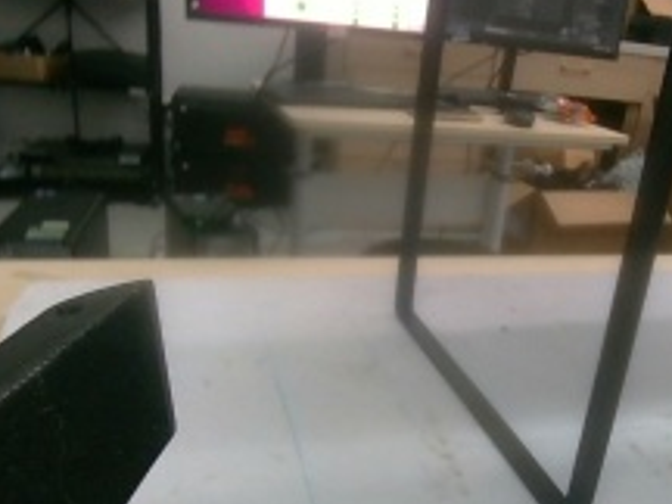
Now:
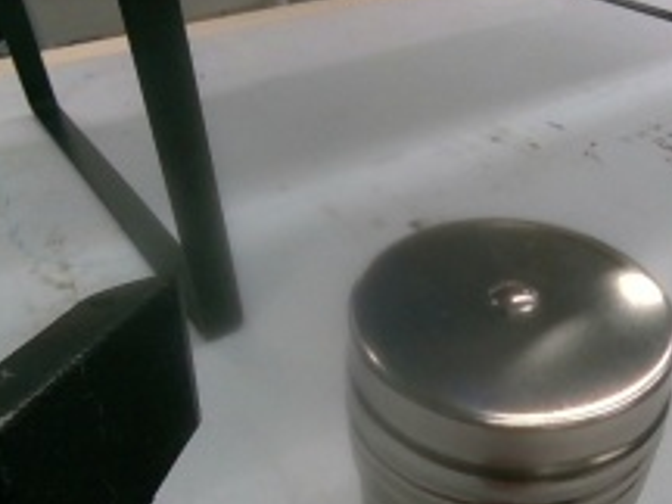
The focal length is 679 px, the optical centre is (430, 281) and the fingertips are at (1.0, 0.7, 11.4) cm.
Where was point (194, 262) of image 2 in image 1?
[579, 468]
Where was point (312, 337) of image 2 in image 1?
out of view
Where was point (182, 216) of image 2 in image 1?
[587, 434]
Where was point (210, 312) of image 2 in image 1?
out of view
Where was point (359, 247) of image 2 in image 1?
[662, 483]
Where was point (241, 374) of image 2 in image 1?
out of view
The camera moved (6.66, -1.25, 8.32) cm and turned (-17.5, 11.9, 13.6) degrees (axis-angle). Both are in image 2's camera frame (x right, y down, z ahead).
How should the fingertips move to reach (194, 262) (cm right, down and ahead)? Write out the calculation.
Match in image 1: (579, 468)
Lens distortion: small
Without the rotation = (579, 468) rotated by (17.5, -11.9, -13.6) degrees = (447, 234)
Parallax in x = 447 - 194 = 253 px
Pixels from centre = 447 - 430 = 17 px
Depth = (focal length * move right - pixels from centre * move ahead) / parallax = (679 * 6.66 - 17 * 8.32) / 253 = (4522.14 - 141.44) / 253 = 4380.7 / 253 = 17.3 cm
Right of the camera = (x - centre x) * depth / focal length = (194 - 430) * 17.3 / 679 = -6.0 cm
Down from the camera = (y - centre y) * depth / focal length = (262 - 281) * 17.3 / 679 = -0.5 cm
Offset = (right, down, depth) - fingertips = (-6.0, -0.5, 17.3) - (1.0, 0.7, 11.4) = (-7.0, -1.2, 5.9) cm
Between the fingers? no
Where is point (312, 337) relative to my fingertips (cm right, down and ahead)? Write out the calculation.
Match in image 1: out of view, so can't triangulate
Depth ~ 19.2 cm
Right of the camera = (x - centre x) * depth / focal length = (312 - 430) * 19.2 / 679 = -3.3 cm
Down from the camera = (y - centre y) * depth / focal length = (337 - 281) * 19.2 / 679 = 1.6 cm
Offset = (right, down, depth) - fingertips = (-3.3, 1.6, 19.2) - (1.0, 0.7, 11.4) = (-4.3, 0.9, 7.8) cm
Between the fingers? no
